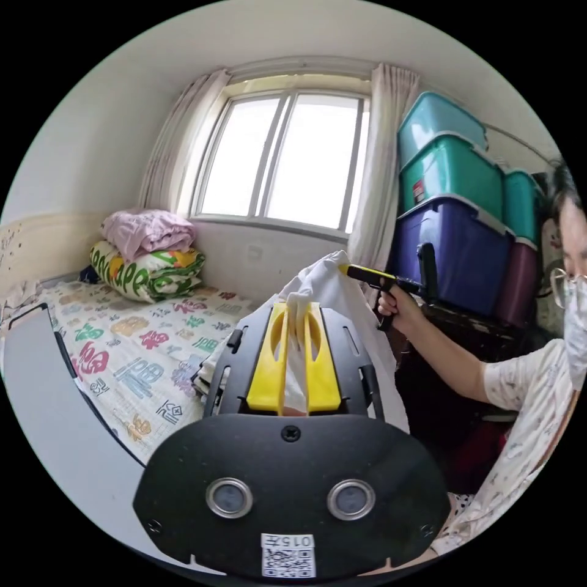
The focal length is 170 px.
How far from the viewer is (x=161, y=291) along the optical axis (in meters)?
1.282

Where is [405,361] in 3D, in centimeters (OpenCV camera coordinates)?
(53.4, 29.8, 71.5)

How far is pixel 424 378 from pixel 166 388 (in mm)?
1185

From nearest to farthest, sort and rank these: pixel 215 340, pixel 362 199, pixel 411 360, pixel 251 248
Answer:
pixel 411 360 → pixel 215 340 → pixel 362 199 → pixel 251 248

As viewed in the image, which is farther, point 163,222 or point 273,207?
point 273,207

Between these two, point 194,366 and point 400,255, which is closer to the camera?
point 194,366

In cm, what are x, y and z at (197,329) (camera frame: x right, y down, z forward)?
(-67.0, 19.7, 106.5)

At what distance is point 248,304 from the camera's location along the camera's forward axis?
1692 millimetres

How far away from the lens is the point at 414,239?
925 millimetres

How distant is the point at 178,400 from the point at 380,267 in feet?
4.792

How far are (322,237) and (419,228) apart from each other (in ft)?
2.940

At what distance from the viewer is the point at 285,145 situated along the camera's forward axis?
1623 millimetres

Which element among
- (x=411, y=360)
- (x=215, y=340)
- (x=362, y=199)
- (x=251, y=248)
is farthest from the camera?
(x=251, y=248)

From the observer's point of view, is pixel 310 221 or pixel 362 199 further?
pixel 310 221

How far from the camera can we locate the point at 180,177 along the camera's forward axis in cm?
154.3

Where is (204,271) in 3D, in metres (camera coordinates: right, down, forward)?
(-1.067, -0.342, 1.846)

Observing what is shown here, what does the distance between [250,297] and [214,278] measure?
501 millimetres

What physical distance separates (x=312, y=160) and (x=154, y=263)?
78.07 inches

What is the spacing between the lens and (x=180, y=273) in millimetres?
1482

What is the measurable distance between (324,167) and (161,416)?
2427 mm

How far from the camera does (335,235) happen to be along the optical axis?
1630mm

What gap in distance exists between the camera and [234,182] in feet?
6.210

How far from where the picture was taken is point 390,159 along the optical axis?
3.376 ft
